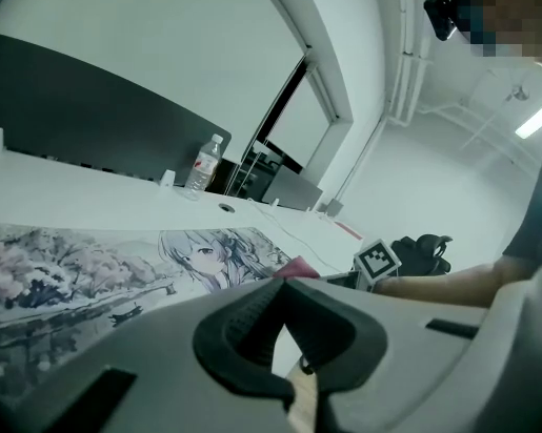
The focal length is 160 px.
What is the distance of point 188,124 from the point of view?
1.350 feet

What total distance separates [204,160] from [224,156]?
370 mm

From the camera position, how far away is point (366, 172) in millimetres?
2319

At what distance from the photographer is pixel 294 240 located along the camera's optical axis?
671 millimetres

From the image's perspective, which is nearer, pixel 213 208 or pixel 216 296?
pixel 216 296

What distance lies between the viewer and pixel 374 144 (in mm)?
2190

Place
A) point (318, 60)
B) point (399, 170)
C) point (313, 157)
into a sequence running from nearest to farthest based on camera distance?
point (318, 60)
point (313, 157)
point (399, 170)

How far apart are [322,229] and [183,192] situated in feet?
3.008

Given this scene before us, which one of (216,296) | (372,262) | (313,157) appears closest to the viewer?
(216,296)

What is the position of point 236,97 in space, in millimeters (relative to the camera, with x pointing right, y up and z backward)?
(-173, 556, -625)

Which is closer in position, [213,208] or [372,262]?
[372,262]

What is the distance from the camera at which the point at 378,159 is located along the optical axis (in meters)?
2.215

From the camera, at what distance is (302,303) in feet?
0.289

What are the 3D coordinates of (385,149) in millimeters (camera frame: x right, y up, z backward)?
(1929, 1108, -2146)

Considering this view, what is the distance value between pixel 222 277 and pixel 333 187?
6.641 feet

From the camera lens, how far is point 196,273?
0.895 feet

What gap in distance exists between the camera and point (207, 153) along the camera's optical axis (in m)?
0.451

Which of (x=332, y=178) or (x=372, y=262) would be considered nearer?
(x=372, y=262)

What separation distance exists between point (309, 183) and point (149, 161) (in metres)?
1.043

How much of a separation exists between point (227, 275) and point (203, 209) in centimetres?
26.6

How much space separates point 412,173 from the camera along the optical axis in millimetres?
1960

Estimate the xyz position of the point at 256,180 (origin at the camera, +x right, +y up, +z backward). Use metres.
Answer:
(-0.125, 0.301, -1.296)

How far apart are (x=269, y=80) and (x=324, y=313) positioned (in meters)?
0.971
